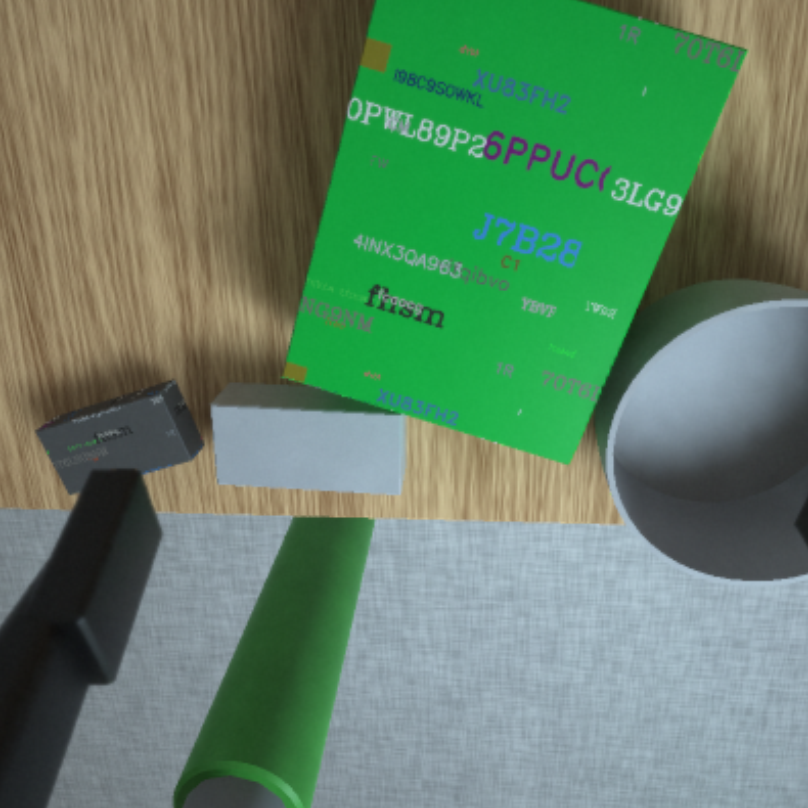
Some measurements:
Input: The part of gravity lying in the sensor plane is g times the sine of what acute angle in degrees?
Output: 23°
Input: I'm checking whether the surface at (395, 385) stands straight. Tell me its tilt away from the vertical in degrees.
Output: 90°
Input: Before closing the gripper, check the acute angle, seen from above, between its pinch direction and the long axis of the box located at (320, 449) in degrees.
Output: 2°
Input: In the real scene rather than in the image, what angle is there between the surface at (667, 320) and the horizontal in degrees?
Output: 86°
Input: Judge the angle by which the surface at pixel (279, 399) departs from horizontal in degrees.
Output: 88°
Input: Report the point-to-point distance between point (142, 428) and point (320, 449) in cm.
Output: 10 cm
